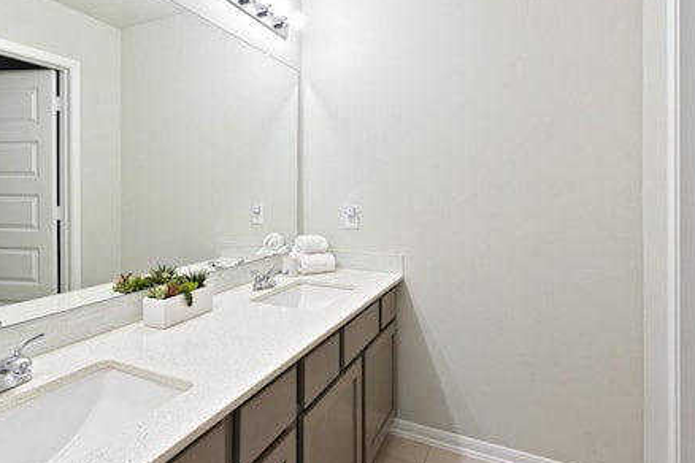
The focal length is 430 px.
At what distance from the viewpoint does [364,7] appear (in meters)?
2.23

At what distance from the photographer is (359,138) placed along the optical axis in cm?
230

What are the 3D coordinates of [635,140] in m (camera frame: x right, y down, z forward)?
(1.15, -0.38, 1.87)

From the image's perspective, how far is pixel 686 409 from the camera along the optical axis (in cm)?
152

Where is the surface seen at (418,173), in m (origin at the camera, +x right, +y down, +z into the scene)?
(0.34, -0.30, 2.21)

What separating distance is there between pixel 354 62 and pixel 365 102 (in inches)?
9.1

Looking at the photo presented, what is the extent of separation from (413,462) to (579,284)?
1.10m

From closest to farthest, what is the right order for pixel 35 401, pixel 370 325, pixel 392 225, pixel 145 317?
1. pixel 35 401
2. pixel 145 317
3. pixel 370 325
4. pixel 392 225

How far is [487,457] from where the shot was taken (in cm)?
222

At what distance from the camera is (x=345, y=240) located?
2.40m

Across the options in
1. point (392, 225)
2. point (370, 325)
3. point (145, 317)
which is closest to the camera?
point (145, 317)

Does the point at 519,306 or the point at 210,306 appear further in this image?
the point at 519,306

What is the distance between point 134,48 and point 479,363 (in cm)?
202

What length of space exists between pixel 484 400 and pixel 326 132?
154cm

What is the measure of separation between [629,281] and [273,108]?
1.79 meters

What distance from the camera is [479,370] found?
221cm

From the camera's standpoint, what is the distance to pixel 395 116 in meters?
2.21

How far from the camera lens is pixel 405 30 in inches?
84.8

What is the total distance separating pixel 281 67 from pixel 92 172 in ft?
4.25

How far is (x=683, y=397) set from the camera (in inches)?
59.7

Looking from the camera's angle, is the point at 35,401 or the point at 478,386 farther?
the point at 478,386

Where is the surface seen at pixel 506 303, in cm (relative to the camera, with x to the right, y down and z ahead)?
(72, 32, 213)

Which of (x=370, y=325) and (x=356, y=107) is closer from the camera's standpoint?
(x=370, y=325)
